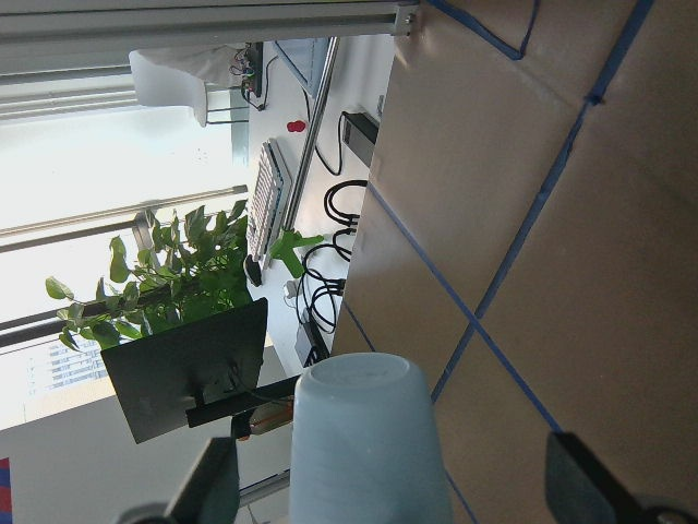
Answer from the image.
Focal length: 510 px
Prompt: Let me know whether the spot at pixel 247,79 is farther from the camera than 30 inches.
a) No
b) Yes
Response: b

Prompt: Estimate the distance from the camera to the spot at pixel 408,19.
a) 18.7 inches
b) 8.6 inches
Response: a

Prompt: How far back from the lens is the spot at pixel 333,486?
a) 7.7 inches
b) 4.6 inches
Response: a

